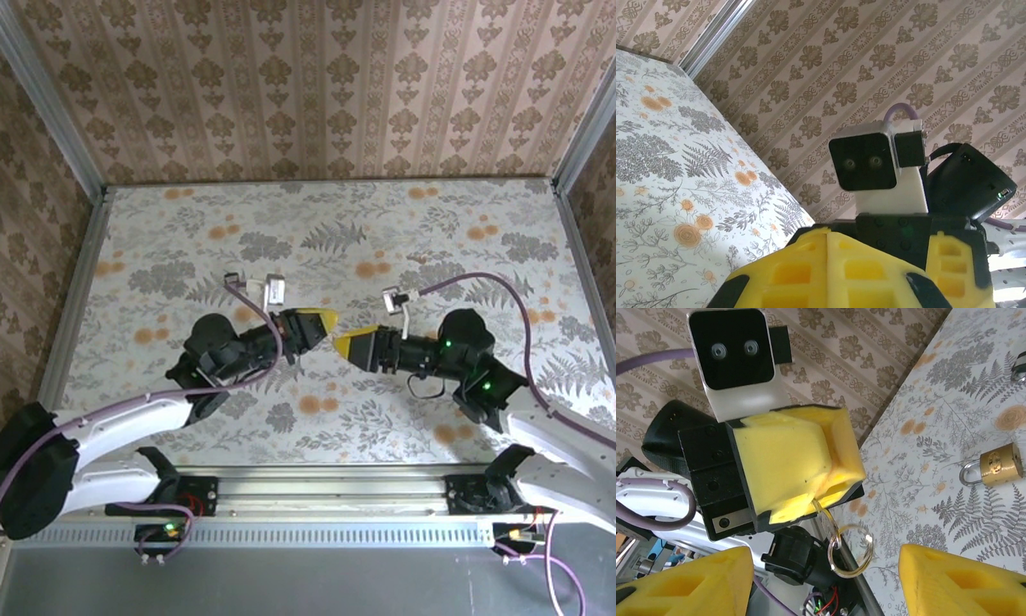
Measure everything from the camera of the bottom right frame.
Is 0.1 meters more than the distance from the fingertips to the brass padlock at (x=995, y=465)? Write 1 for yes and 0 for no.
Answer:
0
